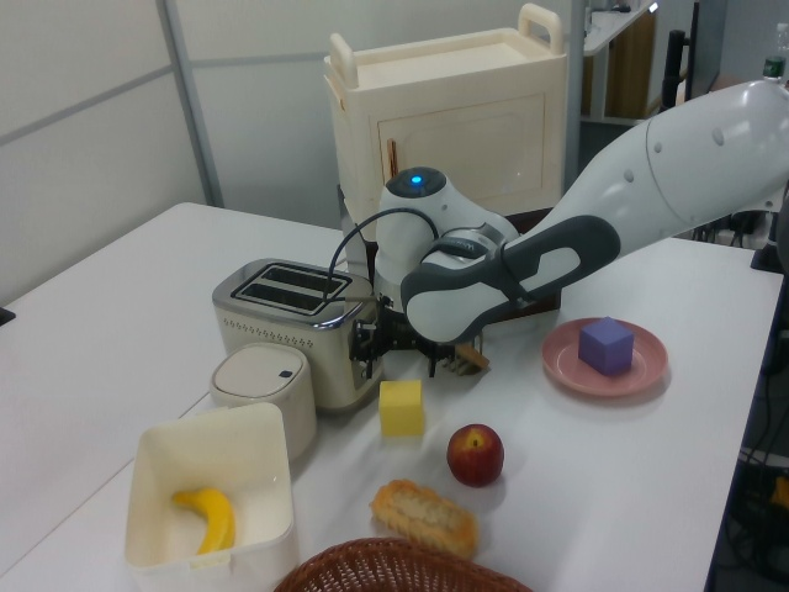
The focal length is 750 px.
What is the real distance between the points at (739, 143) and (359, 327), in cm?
55.3
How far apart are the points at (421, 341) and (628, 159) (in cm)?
43.9
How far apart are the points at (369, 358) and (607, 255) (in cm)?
44.9
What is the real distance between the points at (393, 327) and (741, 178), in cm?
48.2
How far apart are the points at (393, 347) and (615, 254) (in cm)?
40.8
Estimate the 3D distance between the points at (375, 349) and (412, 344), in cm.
5.4
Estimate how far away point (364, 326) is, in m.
1.030
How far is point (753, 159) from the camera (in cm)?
61.4
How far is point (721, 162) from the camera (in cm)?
62.5
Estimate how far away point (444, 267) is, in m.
0.799
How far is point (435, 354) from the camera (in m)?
1.062
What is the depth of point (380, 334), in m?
1.027
